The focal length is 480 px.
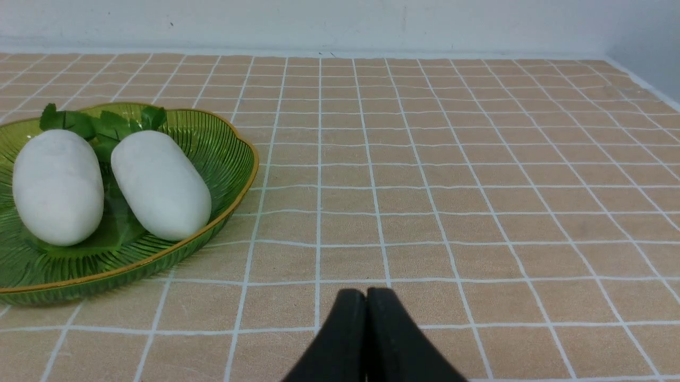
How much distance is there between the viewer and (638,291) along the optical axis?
32.7 cm

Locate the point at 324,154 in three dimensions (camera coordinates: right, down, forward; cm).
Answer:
(-2.5, -4.5, 47.0)

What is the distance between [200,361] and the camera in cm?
27.1

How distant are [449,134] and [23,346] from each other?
0.408 metres

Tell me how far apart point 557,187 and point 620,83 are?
12.38 inches

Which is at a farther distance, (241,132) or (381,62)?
(381,62)

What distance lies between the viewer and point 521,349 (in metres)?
0.285

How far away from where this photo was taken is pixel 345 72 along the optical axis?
2.163ft

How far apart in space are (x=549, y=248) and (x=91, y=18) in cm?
67.9

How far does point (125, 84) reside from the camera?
1.968 feet

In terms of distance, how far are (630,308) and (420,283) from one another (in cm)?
13.6

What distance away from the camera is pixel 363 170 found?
17.60 inches

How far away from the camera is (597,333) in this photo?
29.6cm

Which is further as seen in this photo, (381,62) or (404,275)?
(381,62)

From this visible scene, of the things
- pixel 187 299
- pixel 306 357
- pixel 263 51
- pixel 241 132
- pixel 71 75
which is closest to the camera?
pixel 306 357

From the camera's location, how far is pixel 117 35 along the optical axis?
706 mm

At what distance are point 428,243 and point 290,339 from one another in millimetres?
131

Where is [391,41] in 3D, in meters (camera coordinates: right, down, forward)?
(0.062, -0.238, 0.725)

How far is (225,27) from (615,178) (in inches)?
21.56

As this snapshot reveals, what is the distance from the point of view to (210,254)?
1.128 ft

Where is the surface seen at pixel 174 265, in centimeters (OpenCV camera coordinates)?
(-12.1, 4.5, 33.2)

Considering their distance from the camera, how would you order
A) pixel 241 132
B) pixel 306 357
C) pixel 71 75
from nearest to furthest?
1. pixel 306 357
2. pixel 241 132
3. pixel 71 75

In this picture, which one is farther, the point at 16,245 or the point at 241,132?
the point at 241,132
